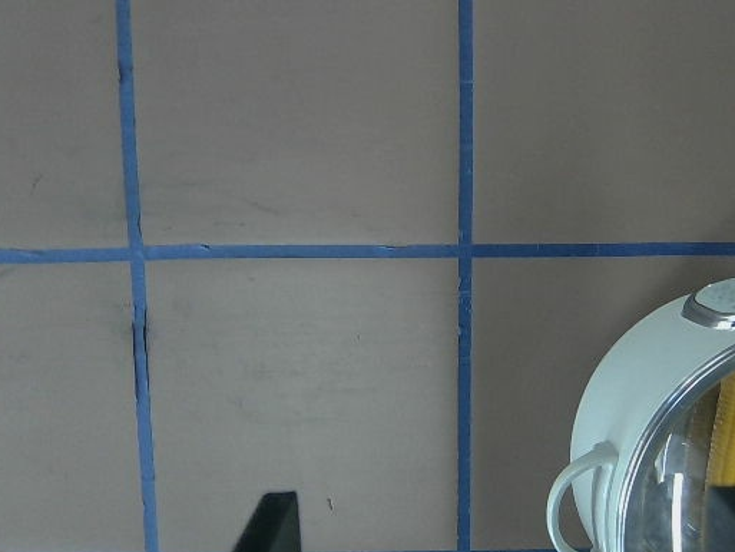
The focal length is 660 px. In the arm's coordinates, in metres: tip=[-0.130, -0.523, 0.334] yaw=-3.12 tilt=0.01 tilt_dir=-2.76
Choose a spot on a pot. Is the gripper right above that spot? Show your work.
Pot: at (621, 409)
Going straight down, the gripper lands at: (457, 298)
Offset right in the image ≈ 0.095 m
Offset up in the image ≈ -0.054 m
Image right, in the arm's axes = (cos(yaw), sin(yaw)) = (cos(-3.12), sin(-3.12)) = (-1.000, -0.022)
Image up, in the arm's axes = (-sin(yaw), cos(yaw)) = (0.022, -1.000)
Move = offset right · image right + offset up · image up = 0.095 · (-1.000, -0.022) + (-0.054) · (0.022, -1.000) = (-0.096, 0.052) m
New position = tip + move = (-0.130, -0.523) + (-0.096, 0.052) = (-0.226, -0.471) m
Length of the move = √((-0.096)² + 0.052²) = 0.109 m
Lined up (within 0.02 m)? 0.109 ≥ 0.02, so no
